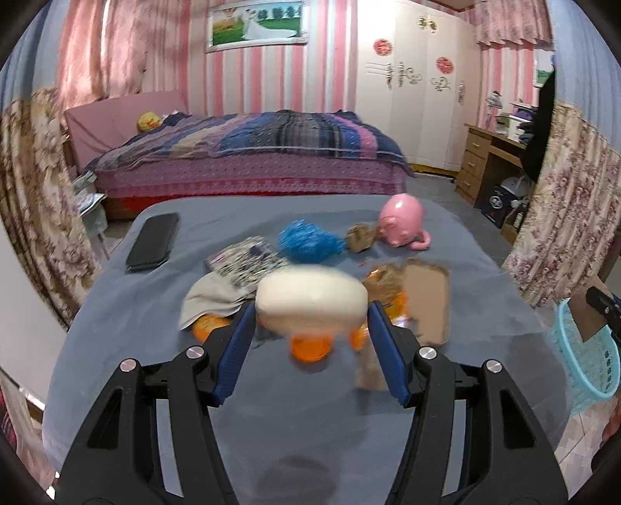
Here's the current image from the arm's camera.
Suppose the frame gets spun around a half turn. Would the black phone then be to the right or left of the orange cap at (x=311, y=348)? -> Right
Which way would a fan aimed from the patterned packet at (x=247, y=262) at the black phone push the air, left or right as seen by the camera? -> Left
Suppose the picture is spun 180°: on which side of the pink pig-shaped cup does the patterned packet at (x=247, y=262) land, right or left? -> Right
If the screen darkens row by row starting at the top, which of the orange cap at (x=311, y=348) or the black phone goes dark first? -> The black phone
